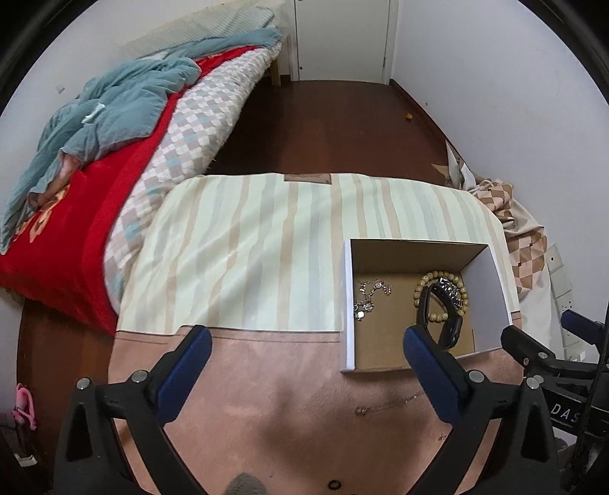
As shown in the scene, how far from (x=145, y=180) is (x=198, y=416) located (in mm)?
398

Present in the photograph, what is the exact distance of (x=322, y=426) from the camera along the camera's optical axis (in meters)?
0.193

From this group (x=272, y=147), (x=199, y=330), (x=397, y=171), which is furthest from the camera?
(x=272, y=147)

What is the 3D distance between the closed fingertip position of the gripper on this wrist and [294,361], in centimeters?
12.4

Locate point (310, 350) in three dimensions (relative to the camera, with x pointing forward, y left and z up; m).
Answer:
(0.234, -0.004, -0.098)

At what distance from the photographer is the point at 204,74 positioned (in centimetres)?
67.2

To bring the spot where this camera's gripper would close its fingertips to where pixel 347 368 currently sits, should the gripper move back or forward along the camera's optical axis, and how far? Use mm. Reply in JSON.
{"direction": "forward", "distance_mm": 31}

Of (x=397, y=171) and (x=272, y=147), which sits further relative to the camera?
(x=272, y=147)

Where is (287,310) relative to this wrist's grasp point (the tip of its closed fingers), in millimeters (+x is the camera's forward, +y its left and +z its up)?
(126, 21, -23)

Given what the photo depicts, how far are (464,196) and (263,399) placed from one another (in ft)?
1.406

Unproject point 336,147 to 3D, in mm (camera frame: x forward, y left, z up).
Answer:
(1133, -159, 586)

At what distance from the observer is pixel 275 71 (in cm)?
154.7

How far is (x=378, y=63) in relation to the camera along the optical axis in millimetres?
1508

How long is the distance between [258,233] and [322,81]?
2.134 meters

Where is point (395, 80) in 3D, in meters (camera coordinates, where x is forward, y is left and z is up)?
(1.581, -0.829, 1.647)

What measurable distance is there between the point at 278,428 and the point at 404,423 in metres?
0.135

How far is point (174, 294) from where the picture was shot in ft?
0.860

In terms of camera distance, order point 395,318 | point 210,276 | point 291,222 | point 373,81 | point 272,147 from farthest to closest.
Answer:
1. point 373,81
2. point 272,147
3. point 291,222
4. point 210,276
5. point 395,318

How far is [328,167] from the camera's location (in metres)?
1.052

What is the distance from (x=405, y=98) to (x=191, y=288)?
6.825ft

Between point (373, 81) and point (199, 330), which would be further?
point (373, 81)

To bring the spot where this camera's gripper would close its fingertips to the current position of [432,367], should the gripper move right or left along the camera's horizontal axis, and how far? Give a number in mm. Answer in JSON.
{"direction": "right", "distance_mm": 50}

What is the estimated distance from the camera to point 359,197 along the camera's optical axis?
331mm

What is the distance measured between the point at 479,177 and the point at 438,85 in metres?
0.810

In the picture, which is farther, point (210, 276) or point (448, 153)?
point (448, 153)

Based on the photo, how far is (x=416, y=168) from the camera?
105.7 centimetres

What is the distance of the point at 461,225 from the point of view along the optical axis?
1.004 ft
